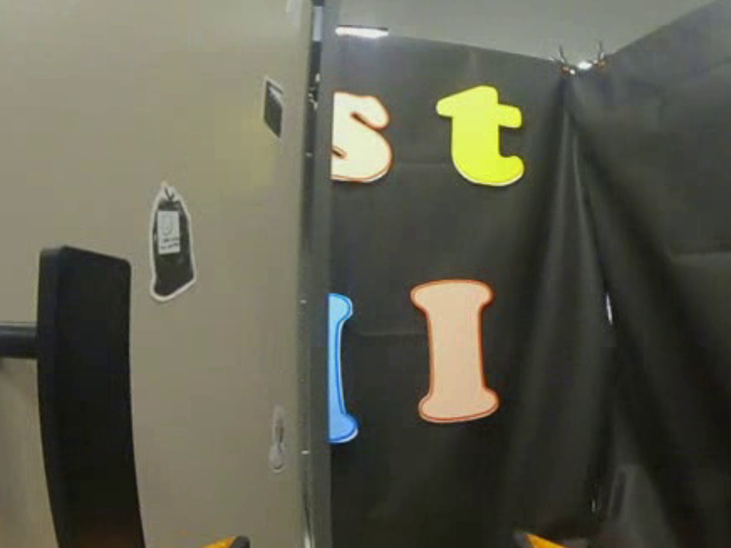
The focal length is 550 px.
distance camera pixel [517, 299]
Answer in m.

Roughly 1.073m.

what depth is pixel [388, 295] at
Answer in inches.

Roughly 40.1in.

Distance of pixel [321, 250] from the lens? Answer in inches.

Roughly 16.5in.

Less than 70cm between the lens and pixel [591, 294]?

No.

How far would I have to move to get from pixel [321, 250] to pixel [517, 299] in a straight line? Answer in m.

Roughly 0.747m.

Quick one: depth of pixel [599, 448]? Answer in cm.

Roughly 96.6cm.

